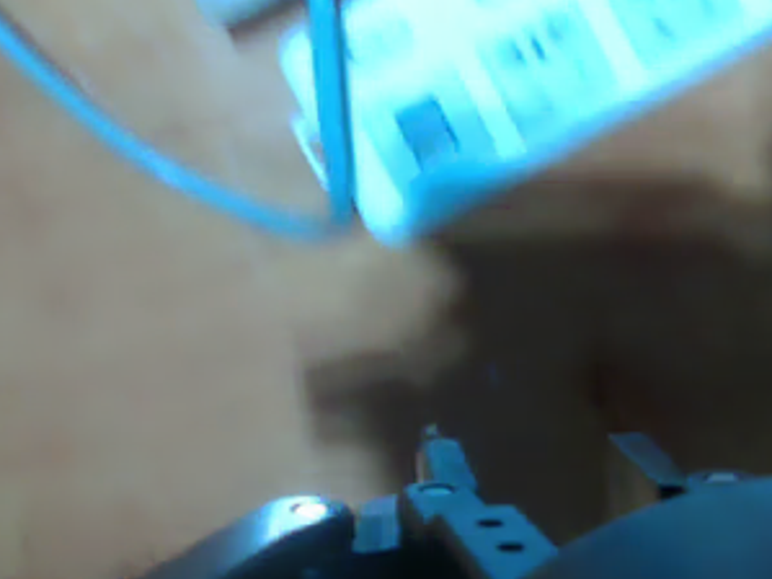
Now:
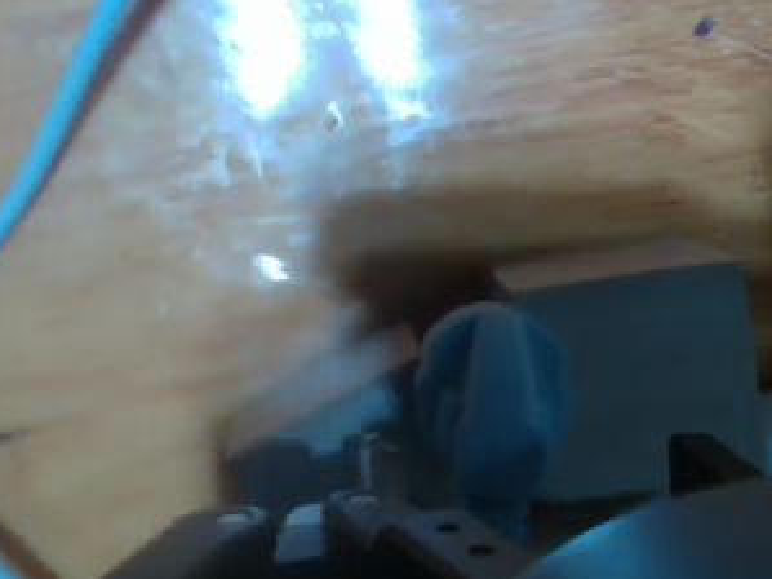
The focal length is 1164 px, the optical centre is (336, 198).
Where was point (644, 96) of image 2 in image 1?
out of view
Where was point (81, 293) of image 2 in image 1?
out of view
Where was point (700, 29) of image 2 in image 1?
out of view
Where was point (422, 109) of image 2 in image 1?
out of view
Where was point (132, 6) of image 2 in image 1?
out of view
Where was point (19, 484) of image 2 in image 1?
out of view
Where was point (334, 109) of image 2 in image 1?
out of view
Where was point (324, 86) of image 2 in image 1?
out of view
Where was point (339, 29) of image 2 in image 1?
out of view
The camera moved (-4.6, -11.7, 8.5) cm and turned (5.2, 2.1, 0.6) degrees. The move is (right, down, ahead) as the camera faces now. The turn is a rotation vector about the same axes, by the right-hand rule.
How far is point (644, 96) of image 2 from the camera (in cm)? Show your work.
Match in image 1: out of view, so can't triangulate
Estimated depth ≈ 29.8 cm
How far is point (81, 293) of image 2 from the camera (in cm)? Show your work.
Match in image 1: out of view, so can't triangulate
Estimated depth ≈ 30.1 cm
